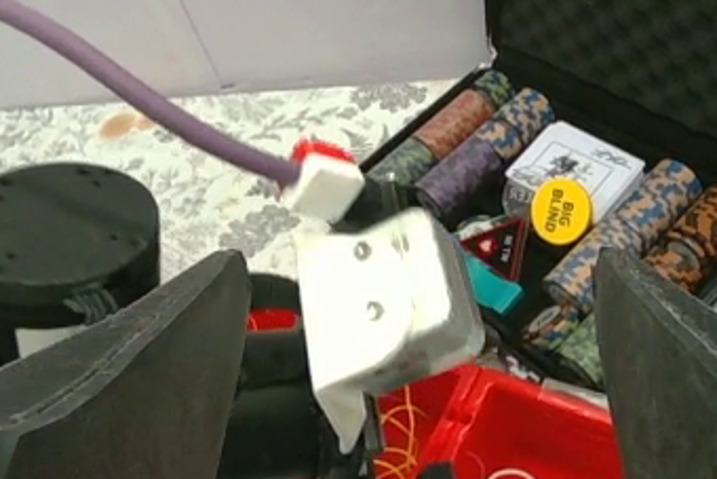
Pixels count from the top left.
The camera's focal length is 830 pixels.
Find the depth of the red tray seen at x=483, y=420. 487 millimeters
What left-right shift would put the TCP in line with the red tray? 35 millimeters to the right
